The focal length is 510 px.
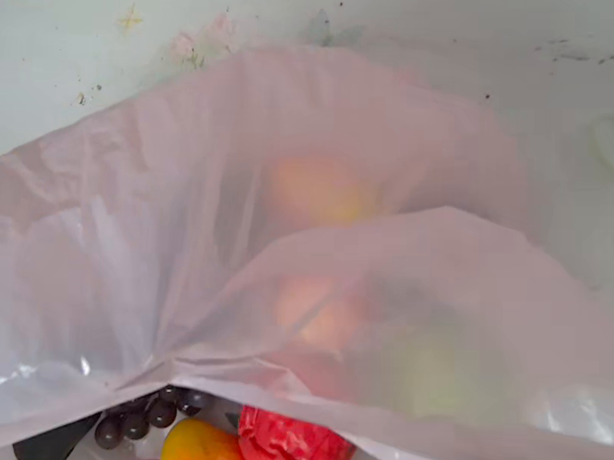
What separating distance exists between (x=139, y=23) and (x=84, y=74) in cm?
6.8

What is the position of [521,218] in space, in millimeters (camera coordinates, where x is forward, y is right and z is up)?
(300, 121, 6)

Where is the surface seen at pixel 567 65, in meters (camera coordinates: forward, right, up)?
(0.312, 0.152, 0.091)

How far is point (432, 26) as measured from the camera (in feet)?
1.134

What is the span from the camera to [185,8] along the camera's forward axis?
0.424 meters

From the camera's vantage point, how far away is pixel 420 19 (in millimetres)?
349

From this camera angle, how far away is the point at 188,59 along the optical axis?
41.0cm

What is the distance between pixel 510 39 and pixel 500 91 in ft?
0.108

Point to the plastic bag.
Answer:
(110,294)

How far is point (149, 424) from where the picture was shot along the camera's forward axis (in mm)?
323

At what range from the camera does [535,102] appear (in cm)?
31.3

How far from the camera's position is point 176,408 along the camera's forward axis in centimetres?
32.2

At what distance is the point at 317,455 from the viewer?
0.252 m
